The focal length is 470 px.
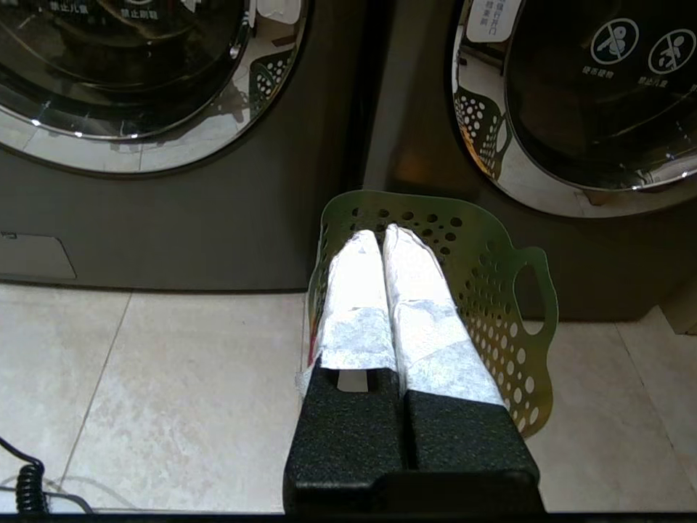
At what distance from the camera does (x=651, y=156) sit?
2.347ft

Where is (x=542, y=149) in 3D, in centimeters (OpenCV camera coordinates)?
(28.6, -16.5, 69.1)

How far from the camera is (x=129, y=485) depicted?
0.687 metres

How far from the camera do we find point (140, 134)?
25.91 inches

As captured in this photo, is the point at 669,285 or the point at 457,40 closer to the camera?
the point at 457,40

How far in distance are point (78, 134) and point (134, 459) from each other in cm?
49.0

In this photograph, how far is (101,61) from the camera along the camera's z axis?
58.3cm

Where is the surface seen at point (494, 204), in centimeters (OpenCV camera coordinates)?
(23.6, -9.3, 75.9)

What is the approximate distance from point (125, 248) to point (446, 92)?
60.0cm

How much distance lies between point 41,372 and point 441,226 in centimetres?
72.2

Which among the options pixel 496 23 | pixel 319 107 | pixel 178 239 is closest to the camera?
pixel 496 23

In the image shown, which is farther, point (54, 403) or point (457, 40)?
point (54, 403)

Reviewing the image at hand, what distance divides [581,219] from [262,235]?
0.544 m

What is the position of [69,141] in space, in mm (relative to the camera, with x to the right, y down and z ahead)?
(-395, -170, 651)

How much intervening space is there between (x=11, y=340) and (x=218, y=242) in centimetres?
40.7

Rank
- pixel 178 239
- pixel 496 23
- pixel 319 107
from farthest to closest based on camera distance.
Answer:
pixel 178 239 > pixel 319 107 > pixel 496 23

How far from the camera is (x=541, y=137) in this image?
679 mm

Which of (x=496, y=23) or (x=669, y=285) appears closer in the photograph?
(x=496, y=23)

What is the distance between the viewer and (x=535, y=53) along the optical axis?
58.2cm

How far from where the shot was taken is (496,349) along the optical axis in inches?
26.55

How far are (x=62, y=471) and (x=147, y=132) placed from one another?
518 millimetres

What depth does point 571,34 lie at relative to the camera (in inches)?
22.30

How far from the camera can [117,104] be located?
2.082ft
